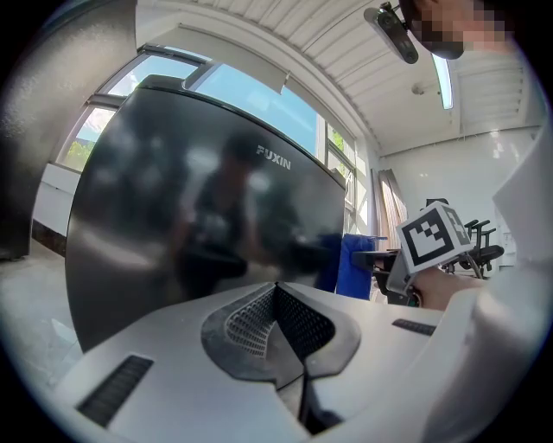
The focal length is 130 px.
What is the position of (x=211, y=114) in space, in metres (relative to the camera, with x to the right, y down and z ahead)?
(-0.074, -0.121, 0.118)

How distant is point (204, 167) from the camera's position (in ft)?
0.384

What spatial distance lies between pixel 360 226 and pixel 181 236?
2276 mm

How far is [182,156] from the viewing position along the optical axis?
0.106 meters

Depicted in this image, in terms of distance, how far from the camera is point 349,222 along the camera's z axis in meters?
2.010

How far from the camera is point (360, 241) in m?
0.232

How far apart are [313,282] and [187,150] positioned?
25.3 cm

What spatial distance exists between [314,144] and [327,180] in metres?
1.990

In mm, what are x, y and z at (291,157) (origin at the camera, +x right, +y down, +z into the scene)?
(24, -91, 179)

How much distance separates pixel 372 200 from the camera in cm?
182.8

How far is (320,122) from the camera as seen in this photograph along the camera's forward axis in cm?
172.2

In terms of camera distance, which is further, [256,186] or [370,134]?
[370,134]

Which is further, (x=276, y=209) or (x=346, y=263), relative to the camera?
(x=346, y=263)

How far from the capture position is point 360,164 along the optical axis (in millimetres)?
2055

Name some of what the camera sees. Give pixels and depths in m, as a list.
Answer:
- fridge (172,198): 0.102 m

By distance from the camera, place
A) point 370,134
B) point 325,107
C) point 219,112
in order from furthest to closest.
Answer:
point 370,134 → point 325,107 → point 219,112

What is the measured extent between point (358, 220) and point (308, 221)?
2.146 m

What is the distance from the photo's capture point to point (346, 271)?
23.8cm
